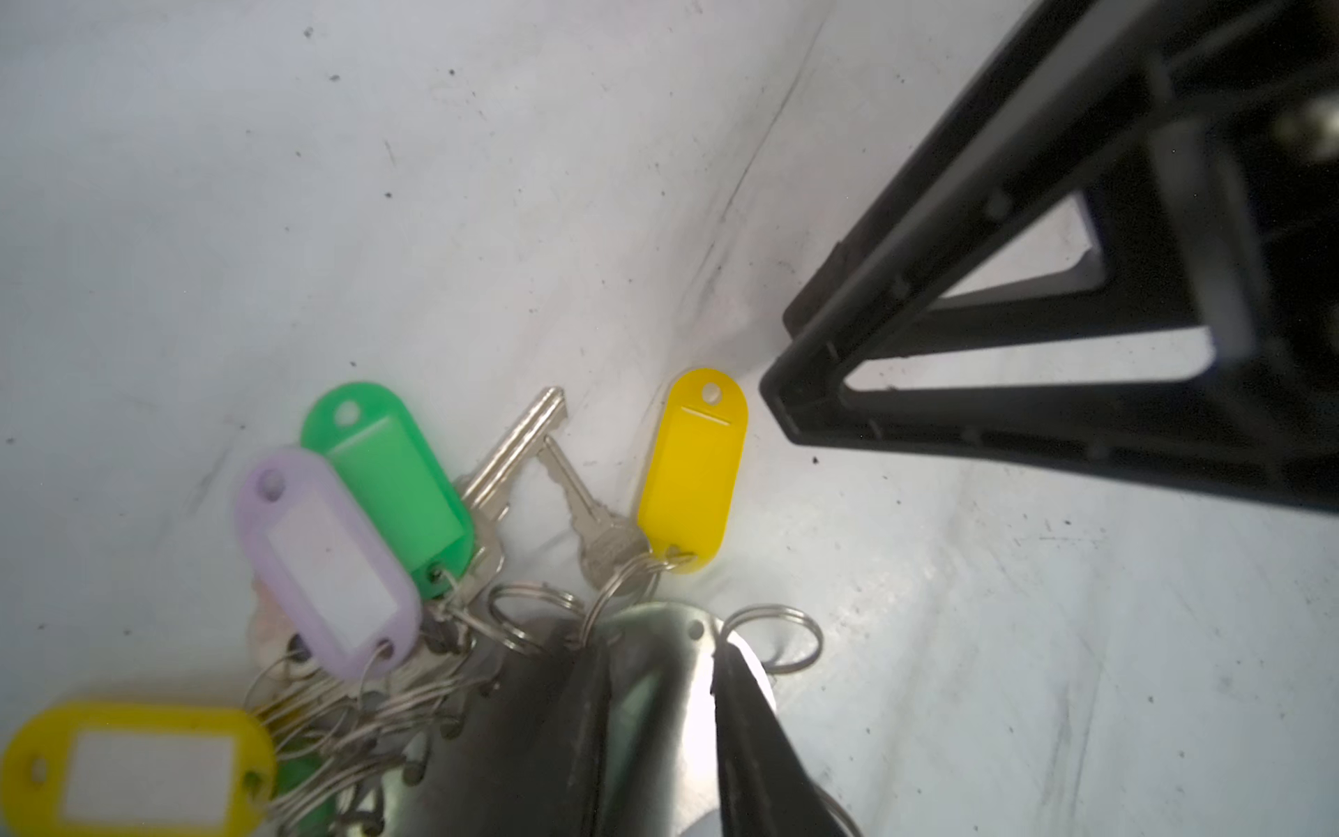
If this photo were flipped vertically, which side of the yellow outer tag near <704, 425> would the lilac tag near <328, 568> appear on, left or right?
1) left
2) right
1
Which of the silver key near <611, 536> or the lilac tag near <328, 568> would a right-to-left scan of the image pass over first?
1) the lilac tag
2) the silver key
2
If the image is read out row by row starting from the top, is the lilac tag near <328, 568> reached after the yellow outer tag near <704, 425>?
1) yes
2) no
1
